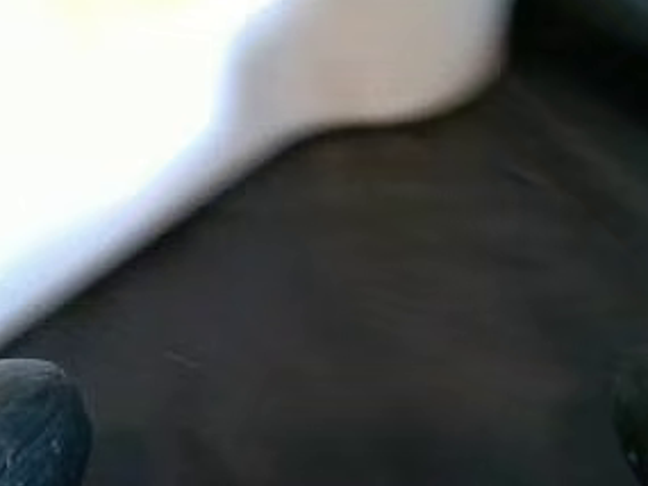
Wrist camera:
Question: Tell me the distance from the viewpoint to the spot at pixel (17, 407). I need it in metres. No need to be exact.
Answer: 0.08 metres.

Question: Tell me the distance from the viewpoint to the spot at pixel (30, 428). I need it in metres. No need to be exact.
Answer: 0.08 metres.

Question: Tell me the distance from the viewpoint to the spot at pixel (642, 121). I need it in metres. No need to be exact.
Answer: 0.16 metres.

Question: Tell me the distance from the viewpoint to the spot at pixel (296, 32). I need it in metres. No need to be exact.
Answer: 0.15 metres.

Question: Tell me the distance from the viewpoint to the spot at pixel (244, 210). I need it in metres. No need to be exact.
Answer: 0.16 metres.

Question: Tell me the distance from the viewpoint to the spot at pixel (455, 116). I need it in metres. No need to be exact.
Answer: 0.17 metres.

